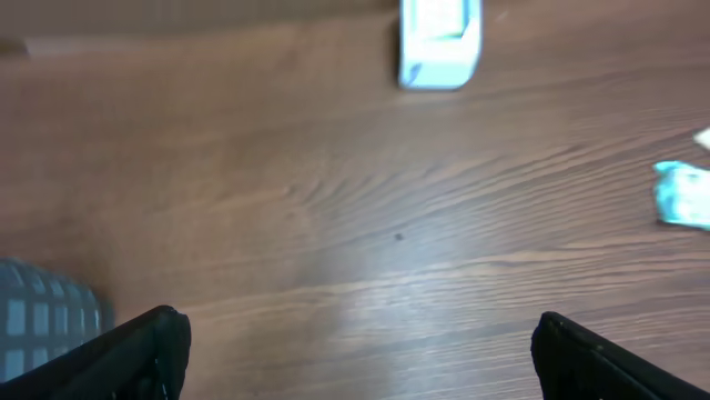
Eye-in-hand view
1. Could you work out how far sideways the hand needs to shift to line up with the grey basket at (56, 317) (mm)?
I'd say 239mm left.
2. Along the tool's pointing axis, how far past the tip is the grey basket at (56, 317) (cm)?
14cm.
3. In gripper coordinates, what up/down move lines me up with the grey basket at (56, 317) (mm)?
It's 135mm down.
